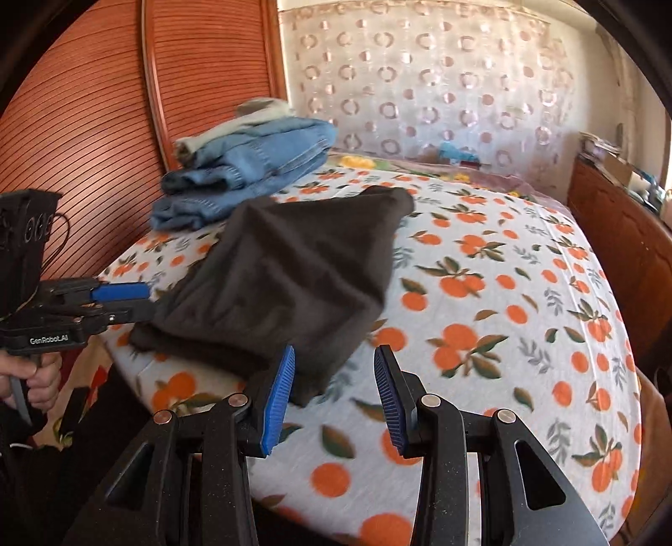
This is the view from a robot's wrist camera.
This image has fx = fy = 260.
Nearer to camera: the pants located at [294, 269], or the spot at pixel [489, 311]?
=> The spot at pixel [489, 311]
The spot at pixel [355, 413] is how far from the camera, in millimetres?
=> 142 millimetres
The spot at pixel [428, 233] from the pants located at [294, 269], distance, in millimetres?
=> 158 millimetres
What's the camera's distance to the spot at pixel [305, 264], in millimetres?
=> 229 millimetres
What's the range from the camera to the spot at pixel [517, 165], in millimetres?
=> 1477 millimetres
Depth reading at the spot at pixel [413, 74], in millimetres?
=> 1392 millimetres
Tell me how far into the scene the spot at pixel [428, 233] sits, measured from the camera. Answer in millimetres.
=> 279 millimetres
